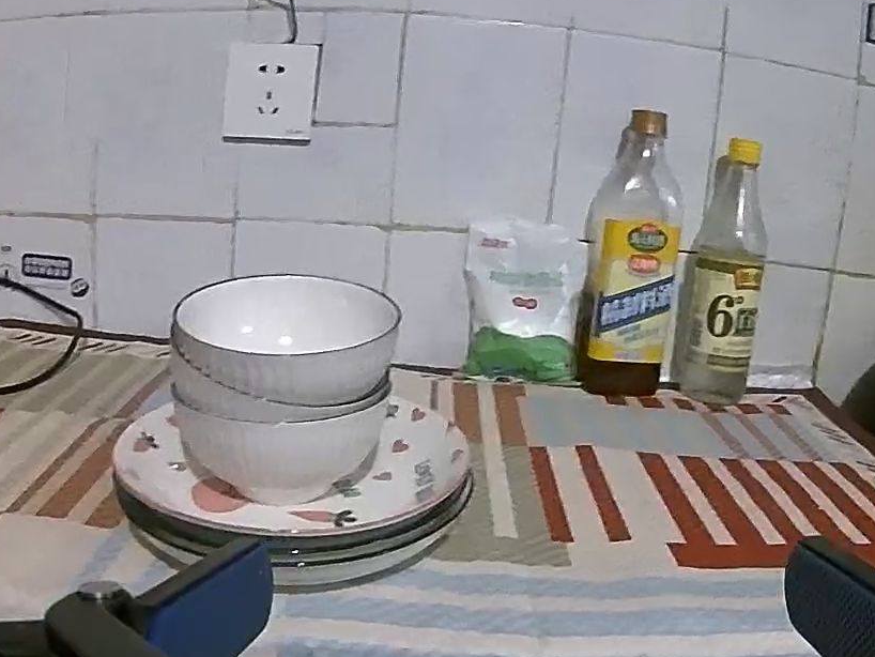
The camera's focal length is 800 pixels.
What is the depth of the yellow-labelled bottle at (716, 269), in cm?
75.7
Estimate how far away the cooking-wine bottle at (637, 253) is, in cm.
73.6
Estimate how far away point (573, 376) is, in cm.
75.6
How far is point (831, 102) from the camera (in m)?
0.75
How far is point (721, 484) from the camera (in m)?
0.56
